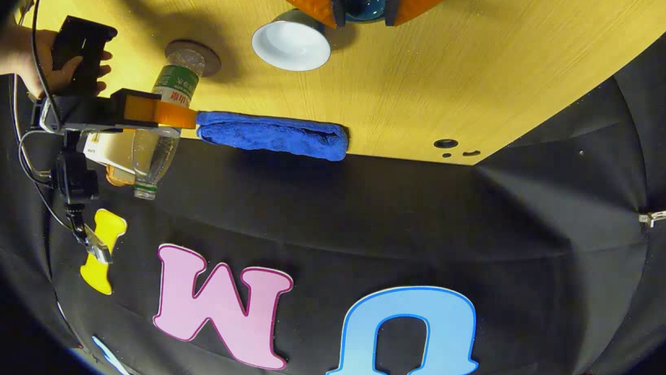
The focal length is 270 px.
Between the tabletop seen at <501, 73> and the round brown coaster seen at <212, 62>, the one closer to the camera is the tabletop.
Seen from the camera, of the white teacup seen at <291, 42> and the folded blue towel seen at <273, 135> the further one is the folded blue towel.
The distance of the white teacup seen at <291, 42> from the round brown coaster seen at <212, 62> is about 0.16 m.
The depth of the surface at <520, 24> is 0.17 m.
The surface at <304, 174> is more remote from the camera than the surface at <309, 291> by 0.12 m.
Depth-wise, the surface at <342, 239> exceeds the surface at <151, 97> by 0.36 m.
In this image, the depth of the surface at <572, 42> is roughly 0.16 m.
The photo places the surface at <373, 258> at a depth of 0.55 m.
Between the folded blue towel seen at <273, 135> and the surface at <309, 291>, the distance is 0.39 m.
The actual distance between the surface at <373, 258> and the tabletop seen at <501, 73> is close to 0.47 m.
